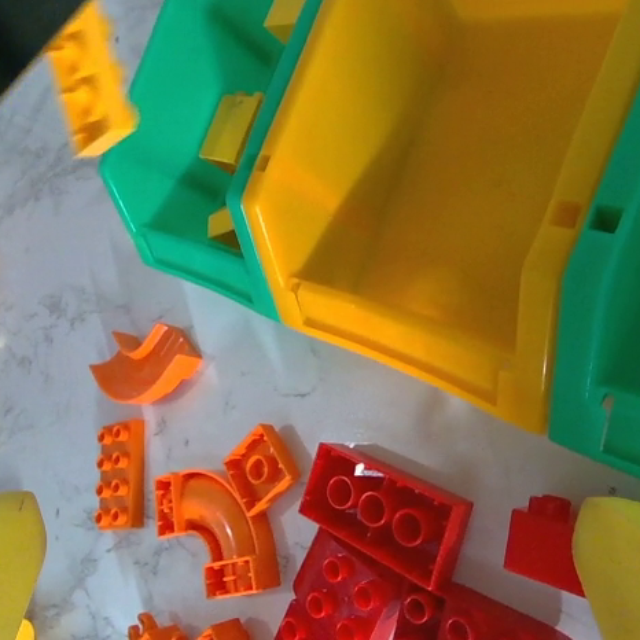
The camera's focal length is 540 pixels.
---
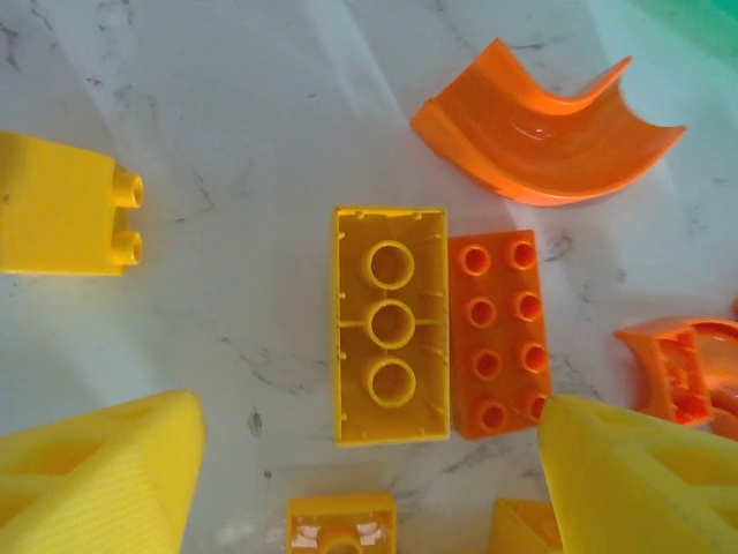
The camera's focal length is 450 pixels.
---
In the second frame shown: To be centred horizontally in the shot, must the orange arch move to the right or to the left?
Left.
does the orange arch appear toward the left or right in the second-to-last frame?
Left.
